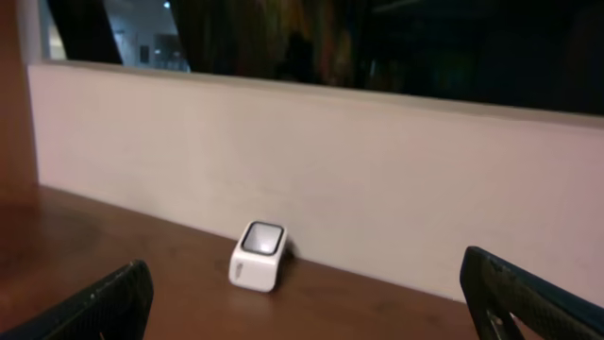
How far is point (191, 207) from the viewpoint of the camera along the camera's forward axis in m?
0.766

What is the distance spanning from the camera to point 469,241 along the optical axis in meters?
0.575

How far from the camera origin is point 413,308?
569 mm

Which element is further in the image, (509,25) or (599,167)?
(509,25)

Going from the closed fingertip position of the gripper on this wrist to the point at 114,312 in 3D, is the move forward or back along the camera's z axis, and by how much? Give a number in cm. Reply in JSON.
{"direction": "back", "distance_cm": 2.1}

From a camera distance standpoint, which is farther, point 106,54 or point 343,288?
point 106,54

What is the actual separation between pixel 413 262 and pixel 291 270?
25.0cm

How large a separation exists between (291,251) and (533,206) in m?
0.477

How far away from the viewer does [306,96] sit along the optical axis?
2.048ft

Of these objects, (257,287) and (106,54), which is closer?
(257,287)

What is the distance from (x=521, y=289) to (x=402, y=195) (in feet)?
1.818

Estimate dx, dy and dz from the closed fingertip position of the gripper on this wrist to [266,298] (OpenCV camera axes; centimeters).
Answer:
(-5.8, 19.8, 45.2)

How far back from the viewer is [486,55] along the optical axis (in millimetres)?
583

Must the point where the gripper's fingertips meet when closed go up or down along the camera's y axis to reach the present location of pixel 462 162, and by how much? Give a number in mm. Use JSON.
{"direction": "up", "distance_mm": 45}

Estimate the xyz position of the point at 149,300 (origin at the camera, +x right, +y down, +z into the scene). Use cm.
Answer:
(-4.5, 4.0, 9.1)

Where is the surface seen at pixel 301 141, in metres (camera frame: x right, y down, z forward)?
(0.005, -0.057, 0.643)

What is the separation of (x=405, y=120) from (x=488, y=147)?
15.1 centimetres

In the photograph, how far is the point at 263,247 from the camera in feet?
1.918

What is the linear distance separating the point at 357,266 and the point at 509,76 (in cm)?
47.9

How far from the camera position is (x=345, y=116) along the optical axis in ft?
1.989

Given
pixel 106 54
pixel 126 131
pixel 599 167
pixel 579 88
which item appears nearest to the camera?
pixel 599 167

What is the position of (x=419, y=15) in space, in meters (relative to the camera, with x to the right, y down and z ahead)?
(0.239, -0.304, 0.604)

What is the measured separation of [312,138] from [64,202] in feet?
2.313

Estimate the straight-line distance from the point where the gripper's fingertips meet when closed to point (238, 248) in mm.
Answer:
509

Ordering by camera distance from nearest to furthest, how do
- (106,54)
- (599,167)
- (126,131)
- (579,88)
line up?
(599,167) < (579,88) < (126,131) < (106,54)

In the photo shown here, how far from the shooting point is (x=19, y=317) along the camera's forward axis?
444 mm

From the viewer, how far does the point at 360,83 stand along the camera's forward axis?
2.159 feet
